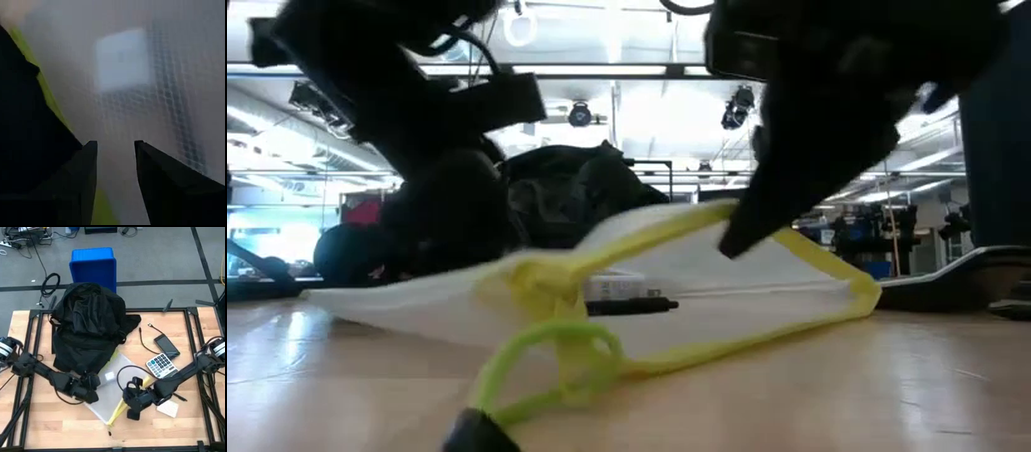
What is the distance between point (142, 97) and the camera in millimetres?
160

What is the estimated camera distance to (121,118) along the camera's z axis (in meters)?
0.16

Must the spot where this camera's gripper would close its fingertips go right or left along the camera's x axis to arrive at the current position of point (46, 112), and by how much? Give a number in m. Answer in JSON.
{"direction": "left", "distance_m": 0.058}

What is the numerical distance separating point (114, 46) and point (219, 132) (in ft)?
0.36

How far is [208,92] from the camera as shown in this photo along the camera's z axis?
146 mm

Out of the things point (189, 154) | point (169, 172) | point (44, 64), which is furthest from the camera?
point (44, 64)

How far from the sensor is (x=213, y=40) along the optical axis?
15.8 centimetres

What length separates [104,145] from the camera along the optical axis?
155mm

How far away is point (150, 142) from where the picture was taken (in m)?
0.15

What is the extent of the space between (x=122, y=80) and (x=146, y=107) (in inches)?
1.21

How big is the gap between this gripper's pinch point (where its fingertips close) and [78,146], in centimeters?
5.7

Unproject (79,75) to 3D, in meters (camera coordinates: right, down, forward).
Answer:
(-0.030, -0.034, 0.182)

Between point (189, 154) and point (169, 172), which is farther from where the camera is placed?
point (189, 154)

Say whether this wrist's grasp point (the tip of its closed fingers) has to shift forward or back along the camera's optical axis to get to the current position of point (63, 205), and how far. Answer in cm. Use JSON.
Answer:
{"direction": "back", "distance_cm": 6.8}

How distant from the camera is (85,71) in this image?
182 mm

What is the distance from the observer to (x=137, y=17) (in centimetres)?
18.5

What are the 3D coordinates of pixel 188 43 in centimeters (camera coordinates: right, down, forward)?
(5.8, -5.4, 16.3)

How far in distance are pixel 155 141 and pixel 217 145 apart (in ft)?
0.12

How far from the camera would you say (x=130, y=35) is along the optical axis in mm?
180

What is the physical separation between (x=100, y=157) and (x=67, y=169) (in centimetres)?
8.3

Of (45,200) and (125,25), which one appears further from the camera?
(125,25)

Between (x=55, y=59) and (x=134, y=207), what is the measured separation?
0.487 ft

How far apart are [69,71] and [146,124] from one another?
0.288ft

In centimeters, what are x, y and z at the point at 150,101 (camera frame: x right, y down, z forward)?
(2.8, -0.8, 15.7)

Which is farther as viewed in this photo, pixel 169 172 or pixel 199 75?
pixel 199 75

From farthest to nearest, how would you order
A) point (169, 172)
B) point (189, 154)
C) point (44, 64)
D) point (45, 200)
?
point (44, 64), point (189, 154), point (169, 172), point (45, 200)

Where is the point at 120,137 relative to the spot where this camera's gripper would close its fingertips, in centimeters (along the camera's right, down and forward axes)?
(0.6, -0.2, 4.4)
